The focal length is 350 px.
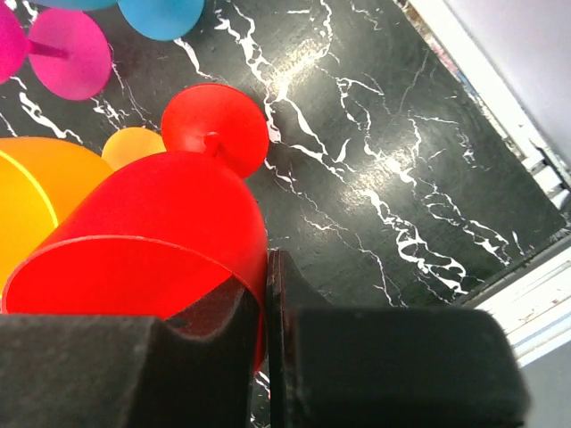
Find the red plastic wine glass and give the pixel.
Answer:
[169, 223]

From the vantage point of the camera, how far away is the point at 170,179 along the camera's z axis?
116mm

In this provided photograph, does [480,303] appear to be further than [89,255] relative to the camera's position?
Yes

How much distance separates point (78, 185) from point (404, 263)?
28.0 centimetres

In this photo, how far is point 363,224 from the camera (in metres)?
0.33

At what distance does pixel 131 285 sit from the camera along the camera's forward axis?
0.14m

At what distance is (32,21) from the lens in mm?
297

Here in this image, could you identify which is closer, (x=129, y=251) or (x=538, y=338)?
(x=129, y=251)

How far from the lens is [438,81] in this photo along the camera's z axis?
28.9 cm

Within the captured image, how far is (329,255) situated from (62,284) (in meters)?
0.25

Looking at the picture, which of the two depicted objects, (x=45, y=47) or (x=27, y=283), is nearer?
(x=27, y=283)

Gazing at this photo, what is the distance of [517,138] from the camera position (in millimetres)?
297

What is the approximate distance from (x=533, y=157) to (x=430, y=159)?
8.8cm

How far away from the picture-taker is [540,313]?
0.34 m

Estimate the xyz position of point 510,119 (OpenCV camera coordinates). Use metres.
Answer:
(0.189, -0.083, 0.292)

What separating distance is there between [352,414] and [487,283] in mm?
369

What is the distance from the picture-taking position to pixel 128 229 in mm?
90

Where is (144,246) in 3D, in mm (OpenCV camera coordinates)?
(-60, 12, 149)
